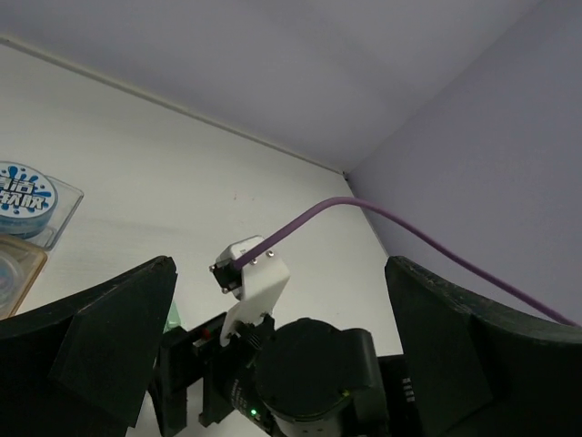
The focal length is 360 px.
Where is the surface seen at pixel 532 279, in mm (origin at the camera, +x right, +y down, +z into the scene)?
(498, 117, 735)

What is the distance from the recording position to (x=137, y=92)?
62.0 cm

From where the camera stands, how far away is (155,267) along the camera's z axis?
13.0 centimetres

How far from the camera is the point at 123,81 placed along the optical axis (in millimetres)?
613

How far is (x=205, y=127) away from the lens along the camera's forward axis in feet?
2.239

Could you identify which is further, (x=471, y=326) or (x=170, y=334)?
(x=170, y=334)

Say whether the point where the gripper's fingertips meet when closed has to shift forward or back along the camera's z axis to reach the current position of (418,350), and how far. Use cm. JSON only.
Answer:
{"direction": "back", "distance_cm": 3.6}

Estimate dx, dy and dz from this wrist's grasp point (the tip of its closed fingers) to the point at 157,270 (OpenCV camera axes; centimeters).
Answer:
(-4.5, 0.1, -1.7)

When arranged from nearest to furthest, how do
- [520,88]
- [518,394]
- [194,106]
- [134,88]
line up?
1. [518,394]
2. [134,88]
3. [194,106]
4. [520,88]

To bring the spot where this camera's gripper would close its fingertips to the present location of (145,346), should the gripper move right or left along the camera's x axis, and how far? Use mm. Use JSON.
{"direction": "left", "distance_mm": 45}

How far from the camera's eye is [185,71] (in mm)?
646

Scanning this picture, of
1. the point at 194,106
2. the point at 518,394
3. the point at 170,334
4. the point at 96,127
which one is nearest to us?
the point at 518,394

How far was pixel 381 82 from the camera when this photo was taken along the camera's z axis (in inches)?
32.88

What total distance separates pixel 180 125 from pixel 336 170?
1.712 ft

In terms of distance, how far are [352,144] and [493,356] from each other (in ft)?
3.135

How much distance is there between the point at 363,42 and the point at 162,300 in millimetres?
738

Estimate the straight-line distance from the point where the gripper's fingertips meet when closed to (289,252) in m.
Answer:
0.475

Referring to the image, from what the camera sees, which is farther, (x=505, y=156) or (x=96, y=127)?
(x=505, y=156)

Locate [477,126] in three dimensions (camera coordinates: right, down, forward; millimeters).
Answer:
(444, -235, 850)

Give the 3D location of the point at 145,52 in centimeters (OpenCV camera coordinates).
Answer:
(-25.0, -28.8, 59.3)

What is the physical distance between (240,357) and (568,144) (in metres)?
0.797

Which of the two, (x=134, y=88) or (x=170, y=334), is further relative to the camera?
(x=134, y=88)

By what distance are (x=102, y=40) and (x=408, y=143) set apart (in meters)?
0.748

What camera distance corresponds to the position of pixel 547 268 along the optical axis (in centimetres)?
71.9

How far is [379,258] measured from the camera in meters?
0.855

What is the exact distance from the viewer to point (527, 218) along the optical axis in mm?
754

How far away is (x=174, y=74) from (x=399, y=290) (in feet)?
2.115
